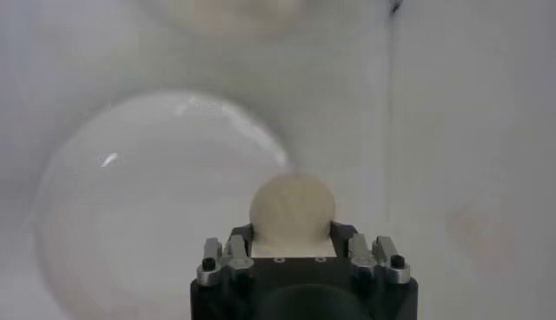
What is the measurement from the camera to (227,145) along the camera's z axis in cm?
38.8

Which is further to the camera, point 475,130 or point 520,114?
point 475,130

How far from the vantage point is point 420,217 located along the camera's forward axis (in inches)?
17.88

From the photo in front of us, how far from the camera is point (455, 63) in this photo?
407 mm

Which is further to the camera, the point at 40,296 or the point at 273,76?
the point at 273,76

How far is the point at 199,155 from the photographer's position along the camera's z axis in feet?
1.238

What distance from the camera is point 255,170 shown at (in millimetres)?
404

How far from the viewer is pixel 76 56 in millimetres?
330

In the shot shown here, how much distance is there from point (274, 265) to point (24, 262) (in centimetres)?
31.9

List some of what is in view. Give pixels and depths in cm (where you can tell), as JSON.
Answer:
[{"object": "bun", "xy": [293, 208]}, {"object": "plate", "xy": [130, 191], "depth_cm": 34.6}]

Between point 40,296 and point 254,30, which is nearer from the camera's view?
point 40,296

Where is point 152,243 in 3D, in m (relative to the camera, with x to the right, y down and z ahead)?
(-0.160, 0.097, 0.357)

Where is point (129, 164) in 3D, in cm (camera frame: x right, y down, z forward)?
(-18.2, -0.1, 34.4)

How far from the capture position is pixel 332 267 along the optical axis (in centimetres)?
15.6

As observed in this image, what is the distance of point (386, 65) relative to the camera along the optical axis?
1.666 ft

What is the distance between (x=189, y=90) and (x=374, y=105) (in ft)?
1.024

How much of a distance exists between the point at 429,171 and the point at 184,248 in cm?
37.7

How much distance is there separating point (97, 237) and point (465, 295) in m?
0.478
